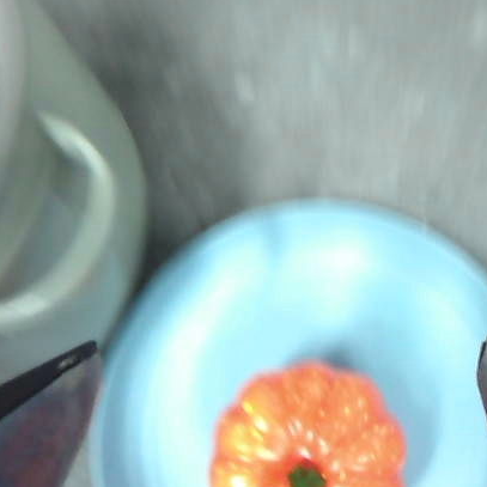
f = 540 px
Q1. To get my fingers lined up with the pumpkin, which way and how far do I move sideways?
A1. Right by 0.7cm.

Q2. Give me the fingertip distance to the plate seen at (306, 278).
A2. ~14.8cm.

Q3. Along the approach direction, how far must the gripper still advance to reach the pumpkin?
A3. ~4.4cm.

Q4. What up/down adjustment of the end effector, in its own frame, centers it on the pumpkin?
A4. Down by 6.7cm.

